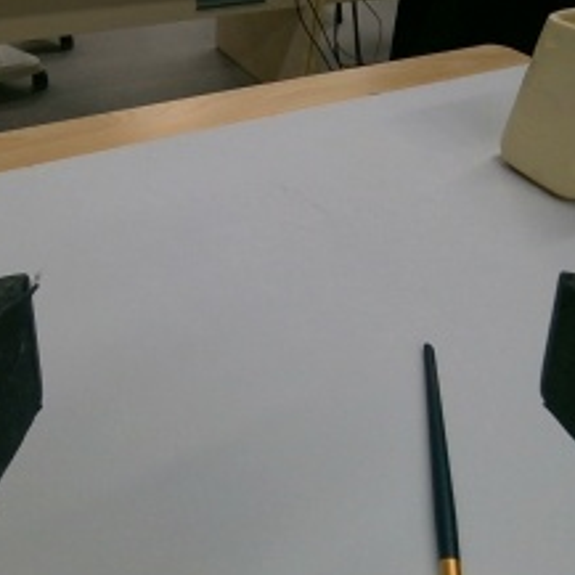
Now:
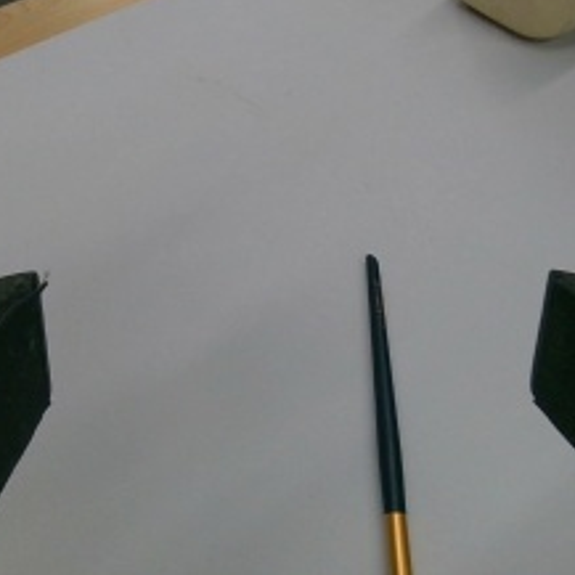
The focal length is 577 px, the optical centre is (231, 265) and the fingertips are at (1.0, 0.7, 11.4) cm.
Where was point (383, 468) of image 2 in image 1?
[438, 519]
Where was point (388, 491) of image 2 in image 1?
[443, 539]
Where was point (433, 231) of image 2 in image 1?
[483, 334]
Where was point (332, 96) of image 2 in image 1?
[393, 218]
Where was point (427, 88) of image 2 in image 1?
[476, 223]
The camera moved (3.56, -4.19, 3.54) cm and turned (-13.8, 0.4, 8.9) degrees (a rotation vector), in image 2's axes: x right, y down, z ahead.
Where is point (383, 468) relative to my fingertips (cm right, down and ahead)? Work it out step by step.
Same point in image 1: (438, 519)
Lens distortion: small
Corrected for the turn = (438, 519) rotated by (13.8, -0.4, -8.9) degrees = (444, 335)
Shift in y = 335 - 468 = -133 px
Pixels from centre = 335 - 265 = 70 px
Depth = (focal length * move down - pixels from centre * move ahead) / shift = (577 * (-4.19) - 70 * 3.54) / (-133) = (-2417.63 - 247.8) / (-133) = -2665.43 / (-133) = 20.0 cm
Right of the camera = (x - centre x) * depth / focal length = (383 - 231) * 20.0 / 577 = 5.3 cm
Down from the camera = (y - centre y) * depth / focal length = (468 - 265) * 20.0 / 577 = 7.0 cm
Offset = (right, down, depth) - fingertips = (5.3, 7.0, 20.0) - (1.0, 0.7, 11.4) = (4.3, 6.3, 8.6) cm
Would the fingertips close on that exact spot? no
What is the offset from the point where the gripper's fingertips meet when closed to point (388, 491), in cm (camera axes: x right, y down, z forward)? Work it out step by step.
Same point in image 1: (443, 539)
Lens distortion: small
Corrected for the turn = (443, 539) rotated by (13.8, -0.4, -8.9) degrees = (450, 351)
Shift in y = 351 - 491 = -140 px
Pixels from centre = 351 - 265 = 86 px
Depth = (focal length * move down - pixels from centre * move ahead) / shift = (577 * (-4.19) - 86 * 3.54) / (-140) = (-2417.63 - 304.44) / (-140) = -2722.07 / (-140) = 19.4 cm
Right of the camera = (x - centre x) * depth / focal length = (388 - 231) * 19.4 / 577 = 5.3 cm
Down from the camera = (y - centre y) * depth / focal length = (491 - 265) * 19.4 / 577 = 7.6 cm
Offset = (right, down, depth) - fingertips = (5.3, 7.6, 19.4) - (1.0, 0.7, 11.4) = (4.3, 6.9, 8.0) cm
Would the fingertips close on that exact spot? no
